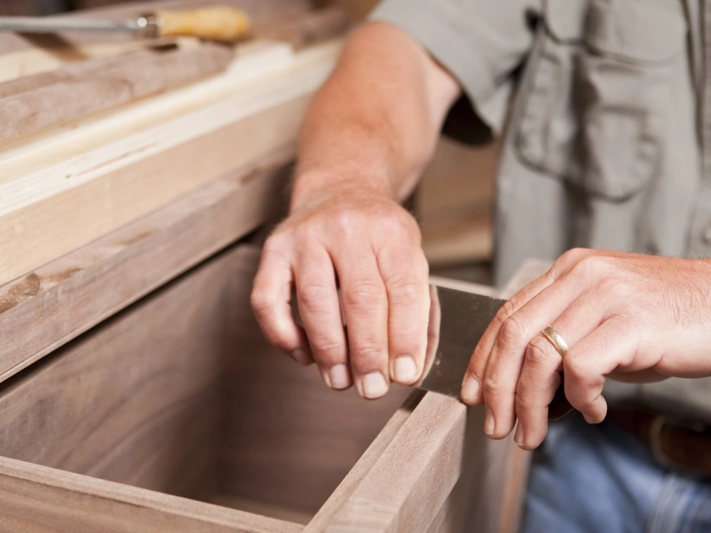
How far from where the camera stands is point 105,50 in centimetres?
92

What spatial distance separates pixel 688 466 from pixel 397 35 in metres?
0.59

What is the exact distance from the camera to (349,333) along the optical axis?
661 millimetres

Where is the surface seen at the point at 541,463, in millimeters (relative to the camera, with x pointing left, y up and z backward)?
(-230, -245, -1158)

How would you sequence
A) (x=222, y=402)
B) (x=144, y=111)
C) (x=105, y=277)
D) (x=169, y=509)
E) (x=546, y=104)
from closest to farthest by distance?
(x=169, y=509), (x=105, y=277), (x=144, y=111), (x=222, y=402), (x=546, y=104)

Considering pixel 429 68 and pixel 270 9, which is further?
pixel 270 9

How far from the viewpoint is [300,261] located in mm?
690

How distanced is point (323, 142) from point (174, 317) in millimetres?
222

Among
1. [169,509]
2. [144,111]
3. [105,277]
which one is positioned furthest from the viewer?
[144,111]

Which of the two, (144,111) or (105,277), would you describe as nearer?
(105,277)

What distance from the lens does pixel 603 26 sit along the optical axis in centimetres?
108

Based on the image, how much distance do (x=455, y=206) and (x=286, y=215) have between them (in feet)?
4.71

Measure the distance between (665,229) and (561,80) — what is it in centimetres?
23

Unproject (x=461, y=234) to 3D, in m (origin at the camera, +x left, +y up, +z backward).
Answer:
(-0.26, 0.08, -2.32)

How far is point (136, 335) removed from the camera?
78 centimetres

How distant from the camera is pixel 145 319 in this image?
792 millimetres

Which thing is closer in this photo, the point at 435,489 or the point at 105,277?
the point at 435,489

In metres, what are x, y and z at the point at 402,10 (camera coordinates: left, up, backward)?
(-0.06, 0.31, -1.11)

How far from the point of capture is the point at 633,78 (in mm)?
1061

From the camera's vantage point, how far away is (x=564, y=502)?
1123 millimetres

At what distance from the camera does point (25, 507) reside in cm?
49

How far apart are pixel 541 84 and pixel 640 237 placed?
0.23 meters

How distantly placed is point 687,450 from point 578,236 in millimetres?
276
